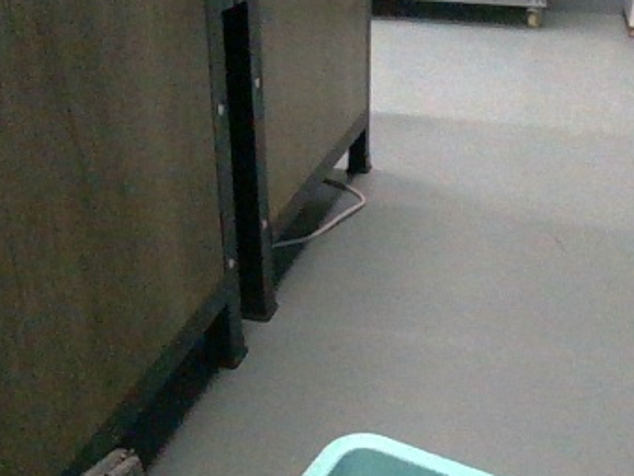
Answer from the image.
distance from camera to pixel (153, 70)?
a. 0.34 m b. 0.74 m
b
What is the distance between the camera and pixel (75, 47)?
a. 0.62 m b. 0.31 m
a
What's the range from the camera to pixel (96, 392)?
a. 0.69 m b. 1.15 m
a
